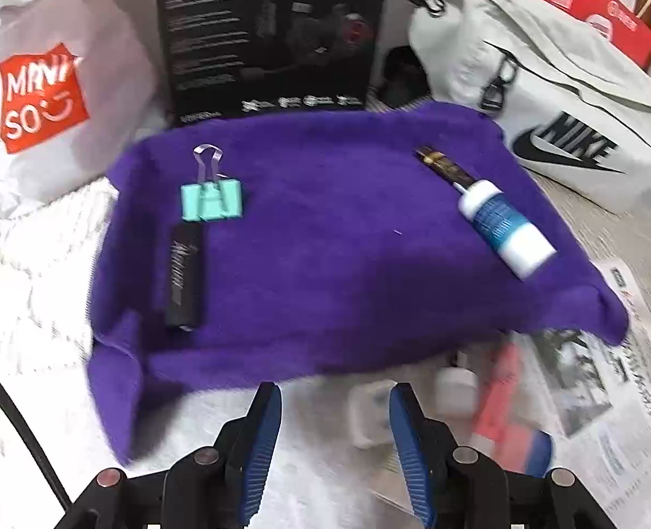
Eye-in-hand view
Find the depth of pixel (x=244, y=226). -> 23.3 cm or so.
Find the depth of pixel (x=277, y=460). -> 14.7 cm or so.
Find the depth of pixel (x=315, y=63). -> 29.5 cm or so.
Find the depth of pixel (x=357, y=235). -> 23.3 cm or so.
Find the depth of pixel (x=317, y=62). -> 29.5 cm or so.
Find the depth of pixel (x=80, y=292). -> 19.9 cm or so.
